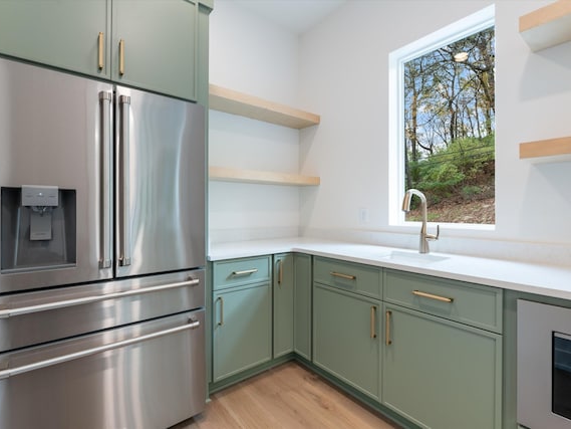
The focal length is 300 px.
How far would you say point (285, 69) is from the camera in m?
3.00

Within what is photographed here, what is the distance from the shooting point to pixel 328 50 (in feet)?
9.13

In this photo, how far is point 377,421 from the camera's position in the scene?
1.69m

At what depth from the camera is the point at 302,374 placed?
2.15 m

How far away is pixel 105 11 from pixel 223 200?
1.46m

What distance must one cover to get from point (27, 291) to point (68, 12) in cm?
120

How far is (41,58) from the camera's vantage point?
3.98 feet

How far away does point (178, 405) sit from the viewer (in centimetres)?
155

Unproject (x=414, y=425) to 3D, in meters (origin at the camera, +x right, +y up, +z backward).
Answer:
(0.66, -1.08, -1.55)

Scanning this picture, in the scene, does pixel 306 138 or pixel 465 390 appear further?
pixel 306 138

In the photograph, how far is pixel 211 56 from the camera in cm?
247

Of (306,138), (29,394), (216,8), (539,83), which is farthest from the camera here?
(306,138)

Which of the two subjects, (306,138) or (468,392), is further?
(306,138)

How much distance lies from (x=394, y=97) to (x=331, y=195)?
37.0 inches

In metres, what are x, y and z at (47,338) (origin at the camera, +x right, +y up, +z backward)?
(-0.98, -0.51, -1.19)

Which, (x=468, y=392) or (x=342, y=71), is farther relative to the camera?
(x=342, y=71)

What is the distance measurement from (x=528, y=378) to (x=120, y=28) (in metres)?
2.30

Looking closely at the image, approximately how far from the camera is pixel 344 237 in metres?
2.62

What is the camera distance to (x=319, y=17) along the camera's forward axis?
279 centimetres

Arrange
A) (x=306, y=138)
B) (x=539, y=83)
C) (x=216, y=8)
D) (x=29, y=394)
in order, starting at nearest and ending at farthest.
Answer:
(x=29, y=394)
(x=539, y=83)
(x=216, y=8)
(x=306, y=138)

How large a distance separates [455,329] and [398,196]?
3.97 feet

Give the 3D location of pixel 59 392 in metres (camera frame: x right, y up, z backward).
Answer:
(-0.95, -0.74, -1.21)

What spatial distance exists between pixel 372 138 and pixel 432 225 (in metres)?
0.83
